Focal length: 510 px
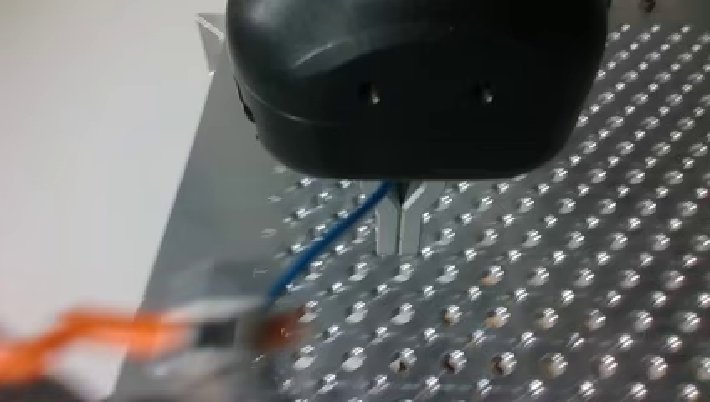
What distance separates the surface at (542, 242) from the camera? 239 millimeters
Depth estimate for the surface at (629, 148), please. 276 millimeters
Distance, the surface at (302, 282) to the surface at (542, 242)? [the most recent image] 113 millimeters
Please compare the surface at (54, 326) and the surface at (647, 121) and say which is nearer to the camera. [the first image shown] the surface at (54, 326)
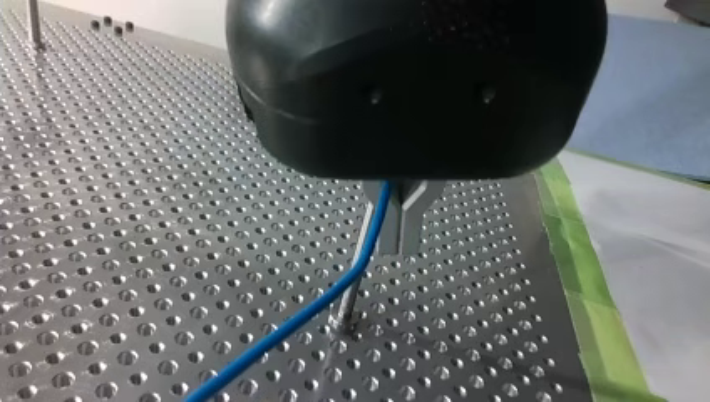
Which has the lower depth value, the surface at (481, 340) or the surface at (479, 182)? the surface at (481, 340)
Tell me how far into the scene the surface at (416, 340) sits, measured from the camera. 305 millimeters
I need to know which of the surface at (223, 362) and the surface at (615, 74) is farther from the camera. the surface at (615, 74)
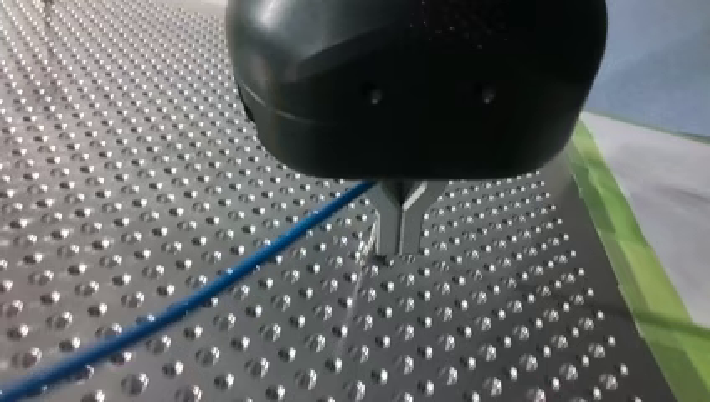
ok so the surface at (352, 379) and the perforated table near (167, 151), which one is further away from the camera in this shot the perforated table near (167, 151)
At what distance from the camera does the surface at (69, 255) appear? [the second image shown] 299 millimeters
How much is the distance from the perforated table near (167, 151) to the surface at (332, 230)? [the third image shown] 123 millimeters
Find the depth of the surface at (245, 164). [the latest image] 338 millimeters
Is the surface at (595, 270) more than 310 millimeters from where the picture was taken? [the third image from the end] no
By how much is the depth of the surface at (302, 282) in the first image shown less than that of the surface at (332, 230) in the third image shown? 72 millimeters
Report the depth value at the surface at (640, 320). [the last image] 291 millimeters
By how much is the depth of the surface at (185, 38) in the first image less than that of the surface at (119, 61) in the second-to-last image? 200 millimeters
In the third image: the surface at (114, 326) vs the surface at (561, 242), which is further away the surface at (561, 242)
